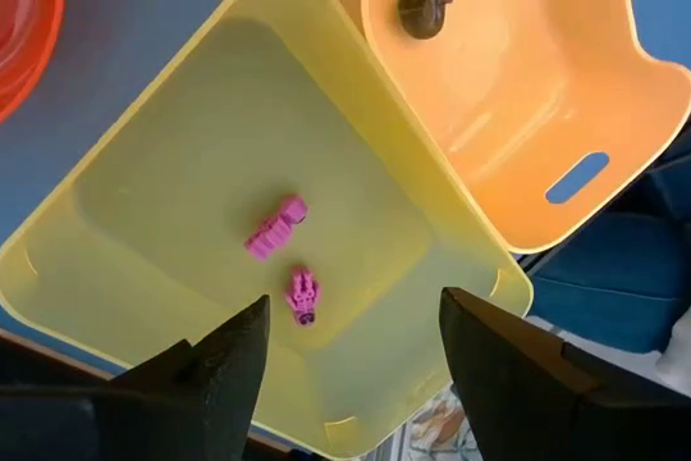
| sideways alignment to the orange tray at x=508, y=115 | right: 95 mm |
| fingertip centering move for the yellow tray at x=124, y=204 | left: 90 mm, up: 6 mm |
| the orange tray at x=508, y=115 vert. offset from the gripper axis, wrist cam | up: 40 mm |
